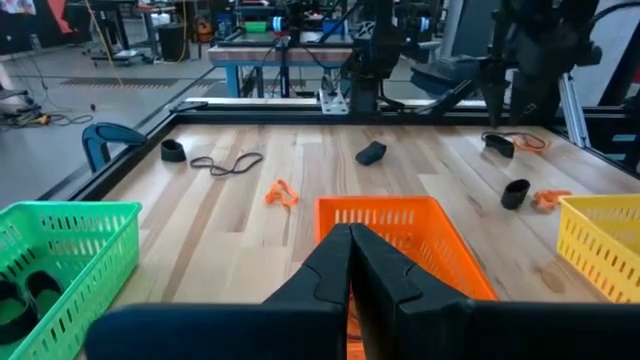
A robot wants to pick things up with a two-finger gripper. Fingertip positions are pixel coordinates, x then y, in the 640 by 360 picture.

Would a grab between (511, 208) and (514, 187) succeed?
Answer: Yes

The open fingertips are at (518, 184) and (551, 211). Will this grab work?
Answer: No

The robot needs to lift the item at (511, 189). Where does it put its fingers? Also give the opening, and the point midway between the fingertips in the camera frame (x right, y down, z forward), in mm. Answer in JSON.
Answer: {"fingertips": [[498, 190], [532, 205]], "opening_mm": 43, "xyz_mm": [242, 18, 403]}

